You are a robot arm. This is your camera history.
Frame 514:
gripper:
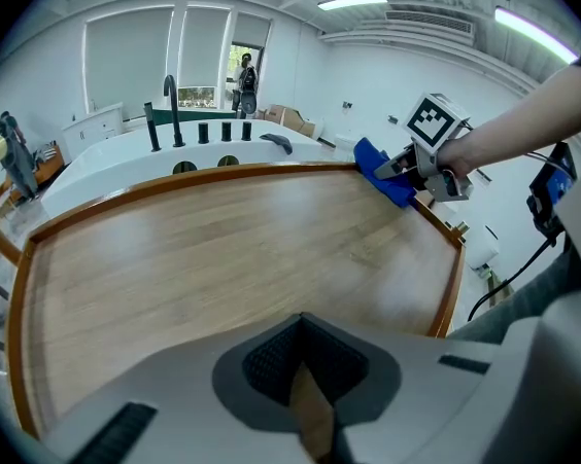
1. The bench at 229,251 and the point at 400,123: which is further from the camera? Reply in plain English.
Of the bench at 229,251 and the point at 400,123, the more remote from the camera is the point at 400,123.
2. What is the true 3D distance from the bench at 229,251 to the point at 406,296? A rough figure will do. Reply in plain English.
A string stretched from the bench at 229,251 to the point at 406,296 would measure 18 cm.
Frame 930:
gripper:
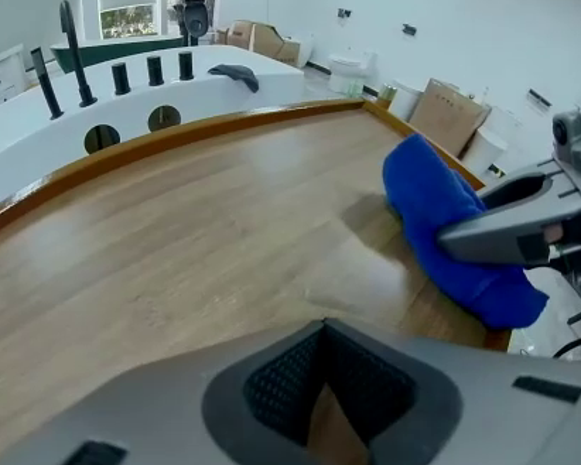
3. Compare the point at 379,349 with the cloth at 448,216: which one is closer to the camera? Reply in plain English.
The nearer to the camera, of the point at 379,349 and the cloth at 448,216, is the point at 379,349.
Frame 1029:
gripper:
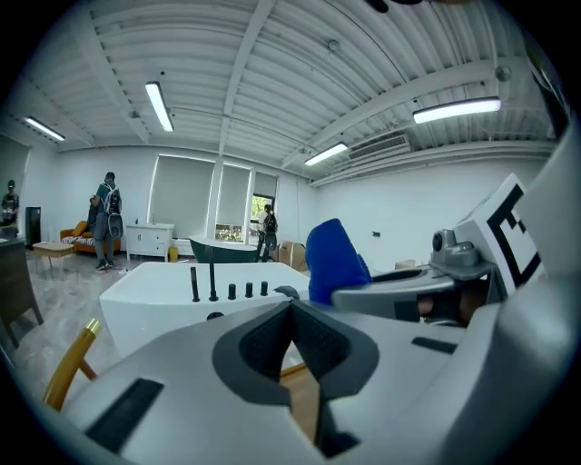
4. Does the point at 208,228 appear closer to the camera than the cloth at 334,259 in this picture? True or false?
False
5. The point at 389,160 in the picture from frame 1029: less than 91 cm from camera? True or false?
False
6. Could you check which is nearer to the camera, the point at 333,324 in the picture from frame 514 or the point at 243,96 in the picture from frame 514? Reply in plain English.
In the comparison between the point at 333,324 in the picture from frame 514 and the point at 243,96 in the picture from frame 514, the closer to the camera is the point at 333,324 in the picture from frame 514.
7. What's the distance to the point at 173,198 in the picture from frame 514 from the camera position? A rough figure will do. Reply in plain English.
The distance from the camera to the point at 173,198 in the picture from frame 514 comes out to 16 cm.
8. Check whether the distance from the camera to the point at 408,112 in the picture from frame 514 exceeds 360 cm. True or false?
False
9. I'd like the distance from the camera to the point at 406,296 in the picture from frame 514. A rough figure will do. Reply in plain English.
The camera sees the point at 406,296 in the picture from frame 514 at a depth of 13 cm.
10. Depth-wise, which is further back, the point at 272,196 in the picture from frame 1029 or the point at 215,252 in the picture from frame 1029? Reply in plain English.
Of the point at 272,196 in the picture from frame 1029 and the point at 215,252 in the picture from frame 1029, the one with the larger depth is the point at 272,196 in the picture from frame 1029.
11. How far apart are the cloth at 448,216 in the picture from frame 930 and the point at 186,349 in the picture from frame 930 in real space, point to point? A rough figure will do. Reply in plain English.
A string stretched from the cloth at 448,216 in the picture from frame 930 to the point at 186,349 in the picture from frame 930 would measure 18 cm.
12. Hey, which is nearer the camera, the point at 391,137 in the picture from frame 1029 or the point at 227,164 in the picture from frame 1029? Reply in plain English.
From the camera's viewpoint, the closer of the point at 391,137 in the picture from frame 1029 and the point at 227,164 in the picture from frame 1029 is the point at 391,137 in the picture from frame 1029.
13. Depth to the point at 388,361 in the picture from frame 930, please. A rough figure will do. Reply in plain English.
The distance from the camera to the point at 388,361 in the picture from frame 930 comes out to 6 cm.
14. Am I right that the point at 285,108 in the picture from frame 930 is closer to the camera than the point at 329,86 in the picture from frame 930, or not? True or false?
True
